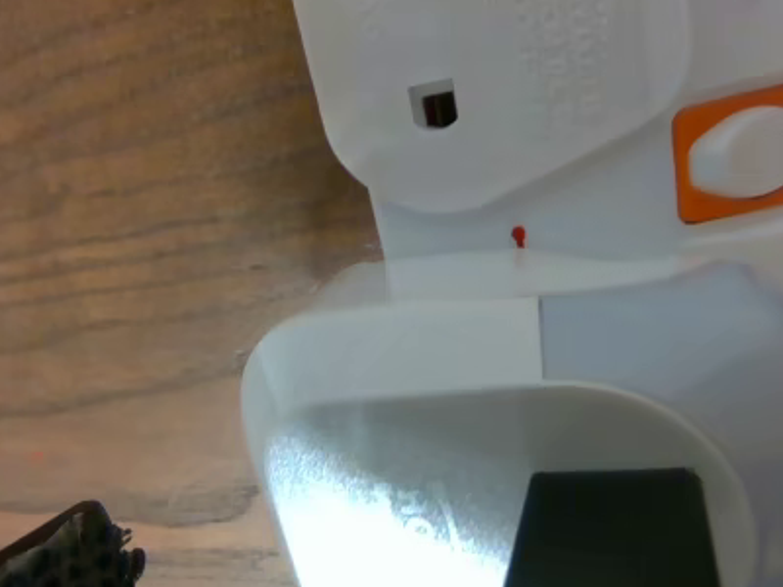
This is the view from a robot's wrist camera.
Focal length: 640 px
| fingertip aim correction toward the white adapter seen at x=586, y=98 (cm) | right 2.1, up 6.1 |
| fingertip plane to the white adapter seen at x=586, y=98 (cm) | 0.8 |
